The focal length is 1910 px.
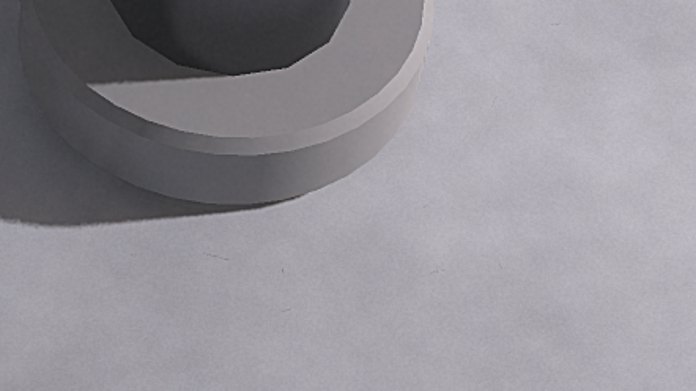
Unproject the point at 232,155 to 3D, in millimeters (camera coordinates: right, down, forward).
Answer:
(-37, -13, 608)

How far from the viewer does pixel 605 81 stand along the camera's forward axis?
2.257 feet

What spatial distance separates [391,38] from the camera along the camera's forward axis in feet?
2.10

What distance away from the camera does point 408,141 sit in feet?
2.17

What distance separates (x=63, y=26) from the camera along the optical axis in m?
0.62

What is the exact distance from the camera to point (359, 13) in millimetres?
644

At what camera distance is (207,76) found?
24.40 inches

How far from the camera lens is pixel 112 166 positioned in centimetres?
62.7

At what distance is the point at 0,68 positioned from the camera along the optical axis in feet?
2.15

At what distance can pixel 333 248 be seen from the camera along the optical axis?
0.63 metres

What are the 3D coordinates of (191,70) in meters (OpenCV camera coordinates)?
(-0.051, -0.041, 0.620)
